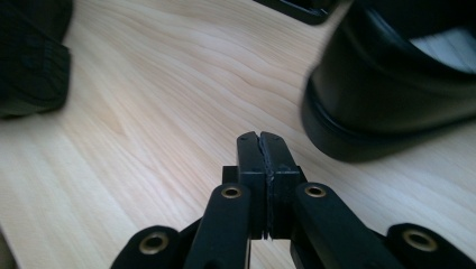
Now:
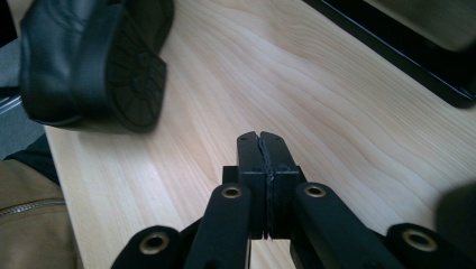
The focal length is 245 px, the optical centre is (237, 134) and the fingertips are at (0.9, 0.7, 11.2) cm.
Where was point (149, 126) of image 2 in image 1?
[54, 100]
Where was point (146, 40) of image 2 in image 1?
[34, 24]
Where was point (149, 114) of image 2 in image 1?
[52, 90]
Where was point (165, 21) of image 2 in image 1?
[62, 11]
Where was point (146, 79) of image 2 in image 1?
[41, 58]
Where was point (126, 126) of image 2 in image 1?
[21, 98]
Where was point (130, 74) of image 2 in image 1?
[16, 51]
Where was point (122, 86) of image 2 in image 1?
[7, 61]
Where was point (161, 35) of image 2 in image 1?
[59, 24]
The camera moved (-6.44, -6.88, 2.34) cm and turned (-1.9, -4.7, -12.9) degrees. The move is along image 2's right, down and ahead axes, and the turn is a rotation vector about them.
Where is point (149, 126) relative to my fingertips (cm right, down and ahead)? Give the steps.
In image 1: (54, 100)
Lens distortion: small
Corrected for the turn = (54, 100) rotated by (1.9, 4.7, 12.9) degrees = (94, 58)
Disparity in y = 58 − 126 = -68 px
Pixels from centre = 58 − 134 = -76 px
Depth = (focal length × move down − pixels from centre × move ahead) ÷ disparity = (245 × (-6.88) − (-76) × 2.34) ÷ (-68) = (-1685.6 − (-177.84)) ÷ (-68) = -1507.76 ÷ (-68) = 22.2 cm
Right of the camera = (x − centre x) × depth ÷ focal length = (149 − 237) × 22.2 ÷ 245 = -8.0 cm
Down from the camera = (y − centre y) × depth ÷ focal length = (126 − 134) × 22.2 ÷ 245 = -0.7 cm
Offset = (right, down, depth) − fingertips = (-8.0, -0.7, 22.2) − (0.9, 0.7, 11.2) = (-8.9, -1.4, 11.0) cm
Between the fingers? no
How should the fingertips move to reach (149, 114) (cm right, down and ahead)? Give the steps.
In image 1: (52, 90)
Lens distortion: small
Corrected for the turn = (52, 90) rotated by (1.9, 4.7, 12.9) degrees = (95, 48)
Disparity in y = 48 − 114 = -66 px
Pixels from centre = 48 − 134 = -86 px
Depth = (focal length × move down − pixels from centre × move ahead) ÷ disparity = (245 × (-6.88) − (-86) × 2.34) ÷ (-66) = (-1685.6 − (-201.24)) ÷ (-66) = -1484.36 ÷ (-66) = 22.5 cm
Right of the camera = (x − centre x) × depth ÷ focal length = (149 − 237) × 22.5 ÷ 245 = -8.1 cm
Down from the camera = (y − centre y) × depth ÷ focal length = (114 − 134) × 22.5 ÷ 245 = -1.8 cm
Offset = (right, down, depth) − fingertips = (-8.1, -1.8, 22.5) − (0.9, 0.7, 11.2) = (-9.0, -2.5, 11.3) cm
Between the fingers? no
